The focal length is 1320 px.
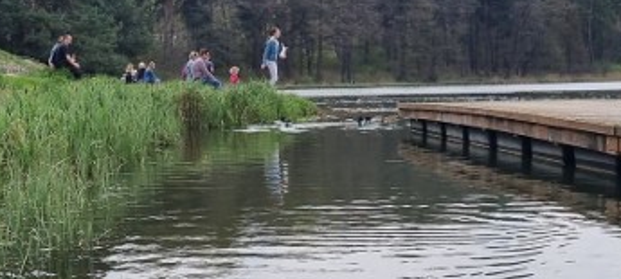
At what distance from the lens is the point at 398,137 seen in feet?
92.5

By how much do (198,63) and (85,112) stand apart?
1760 centimetres

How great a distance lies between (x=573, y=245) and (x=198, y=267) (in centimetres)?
330

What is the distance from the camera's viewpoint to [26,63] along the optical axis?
4717cm

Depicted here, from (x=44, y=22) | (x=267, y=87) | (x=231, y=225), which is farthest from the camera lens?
(x=44, y=22)

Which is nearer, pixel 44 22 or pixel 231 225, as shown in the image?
pixel 231 225

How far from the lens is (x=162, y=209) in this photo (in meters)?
13.9

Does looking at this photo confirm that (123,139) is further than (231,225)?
Yes

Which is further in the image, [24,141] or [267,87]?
[267,87]

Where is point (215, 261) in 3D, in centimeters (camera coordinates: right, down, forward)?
(-77, 98, 1054)

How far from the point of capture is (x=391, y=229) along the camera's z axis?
12.6m

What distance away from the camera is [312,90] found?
73.4 metres

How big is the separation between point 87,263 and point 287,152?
1256cm

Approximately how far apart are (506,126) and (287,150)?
3905 millimetres

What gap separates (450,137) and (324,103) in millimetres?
21607

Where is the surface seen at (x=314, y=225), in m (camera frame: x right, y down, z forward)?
(0.04, 0.85, 12.95)

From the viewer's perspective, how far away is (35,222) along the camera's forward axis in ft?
36.9

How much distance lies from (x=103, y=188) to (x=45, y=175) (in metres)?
2.93

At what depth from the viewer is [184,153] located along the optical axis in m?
21.9

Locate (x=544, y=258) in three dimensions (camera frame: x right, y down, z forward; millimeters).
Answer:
(1883, 957, 10572)

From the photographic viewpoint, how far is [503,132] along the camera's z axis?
875 inches

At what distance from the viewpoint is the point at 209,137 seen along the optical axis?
2677cm

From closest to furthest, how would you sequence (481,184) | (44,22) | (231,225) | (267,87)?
(231,225), (481,184), (267,87), (44,22)
